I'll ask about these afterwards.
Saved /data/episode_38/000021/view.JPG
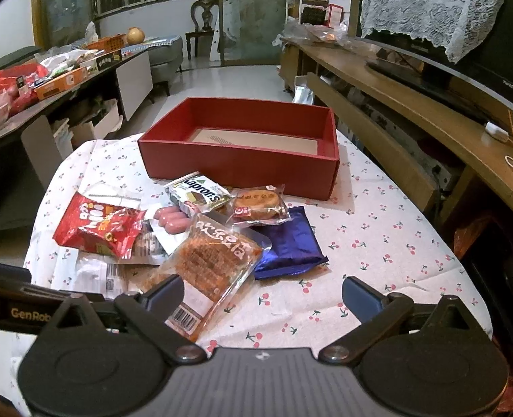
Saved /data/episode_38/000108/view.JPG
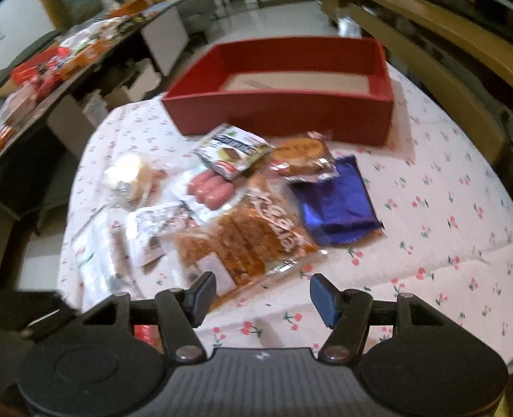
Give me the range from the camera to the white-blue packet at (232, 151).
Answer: ~27.0 cm
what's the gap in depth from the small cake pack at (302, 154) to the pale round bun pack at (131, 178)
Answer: ~4.1 cm
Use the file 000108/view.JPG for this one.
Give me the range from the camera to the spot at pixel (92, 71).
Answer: ~54.1 cm
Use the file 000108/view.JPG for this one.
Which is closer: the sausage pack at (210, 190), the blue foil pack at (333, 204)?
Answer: the blue foil pack
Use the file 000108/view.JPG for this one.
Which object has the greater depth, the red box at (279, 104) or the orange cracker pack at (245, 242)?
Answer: the red box
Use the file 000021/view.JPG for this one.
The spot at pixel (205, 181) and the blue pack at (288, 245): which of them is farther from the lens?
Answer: the spot at pixel (205, 181)
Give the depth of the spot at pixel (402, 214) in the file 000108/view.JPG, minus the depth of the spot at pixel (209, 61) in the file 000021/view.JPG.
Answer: -235.8 cm
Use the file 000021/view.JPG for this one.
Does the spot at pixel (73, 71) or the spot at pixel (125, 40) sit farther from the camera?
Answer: the spot at pixel (125, 40)
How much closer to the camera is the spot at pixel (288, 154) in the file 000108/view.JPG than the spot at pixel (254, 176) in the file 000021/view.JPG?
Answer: 9.6 cm
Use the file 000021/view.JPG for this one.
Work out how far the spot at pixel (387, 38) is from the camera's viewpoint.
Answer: ~60.2 cm
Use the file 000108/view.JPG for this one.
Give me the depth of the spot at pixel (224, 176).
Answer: ~26.8 cm
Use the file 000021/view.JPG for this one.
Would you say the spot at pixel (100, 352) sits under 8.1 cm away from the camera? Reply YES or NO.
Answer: YES
